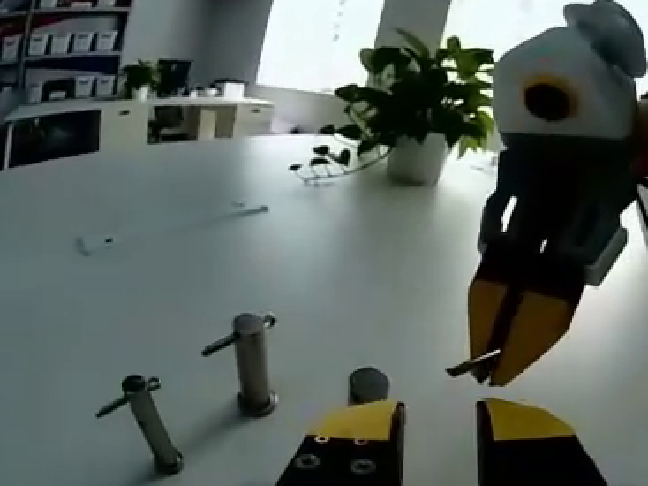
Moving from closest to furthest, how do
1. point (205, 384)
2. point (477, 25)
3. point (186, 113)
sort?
point (205, 384) < point (477, 25) < point (186, 113)

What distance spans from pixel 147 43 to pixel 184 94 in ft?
6.230

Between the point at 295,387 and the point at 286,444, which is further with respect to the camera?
the point at 295,387

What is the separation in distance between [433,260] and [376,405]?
0.378 metres

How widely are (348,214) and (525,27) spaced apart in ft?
7.660

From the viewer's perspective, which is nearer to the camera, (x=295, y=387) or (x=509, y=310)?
(x=509, y=310)

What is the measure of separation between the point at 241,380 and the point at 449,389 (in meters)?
0.147

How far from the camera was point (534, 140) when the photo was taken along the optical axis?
16.8cm

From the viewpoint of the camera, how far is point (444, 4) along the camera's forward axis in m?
2.276

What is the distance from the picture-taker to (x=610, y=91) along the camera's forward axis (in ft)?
0.395

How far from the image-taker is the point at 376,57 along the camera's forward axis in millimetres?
778

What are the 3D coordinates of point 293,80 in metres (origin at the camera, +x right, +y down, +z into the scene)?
(-0.404, -1.721, 3.778)

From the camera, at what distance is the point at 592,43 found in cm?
12.2

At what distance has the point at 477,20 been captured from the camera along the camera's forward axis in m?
2.192

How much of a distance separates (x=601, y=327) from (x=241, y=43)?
16.884ft

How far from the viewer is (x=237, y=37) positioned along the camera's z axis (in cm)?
446.6

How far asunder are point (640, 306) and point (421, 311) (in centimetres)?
32.6

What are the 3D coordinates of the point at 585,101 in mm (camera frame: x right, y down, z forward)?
(112, -65, 127)

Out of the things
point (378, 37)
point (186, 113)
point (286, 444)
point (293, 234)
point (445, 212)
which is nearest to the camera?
point (286, 444)

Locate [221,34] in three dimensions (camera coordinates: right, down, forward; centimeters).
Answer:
(-169.7, -294.0, 474.4)

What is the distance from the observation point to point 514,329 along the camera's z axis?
14.6 cm

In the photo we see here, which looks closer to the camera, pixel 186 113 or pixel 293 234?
pixel 293 234

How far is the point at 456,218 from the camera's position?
0.636m
